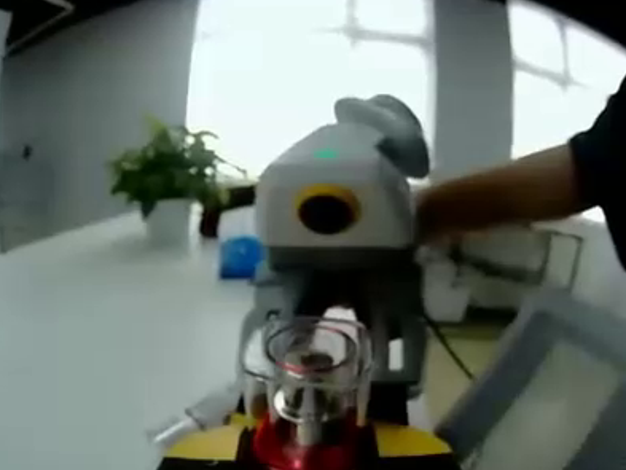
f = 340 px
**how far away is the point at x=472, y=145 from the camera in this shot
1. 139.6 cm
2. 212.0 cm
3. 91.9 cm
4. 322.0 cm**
2.

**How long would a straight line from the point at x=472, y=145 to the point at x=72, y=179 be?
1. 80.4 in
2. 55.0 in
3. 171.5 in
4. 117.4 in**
4.

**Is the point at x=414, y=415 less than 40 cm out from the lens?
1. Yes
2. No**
1.

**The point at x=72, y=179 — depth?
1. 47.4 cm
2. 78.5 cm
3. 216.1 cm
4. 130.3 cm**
3.

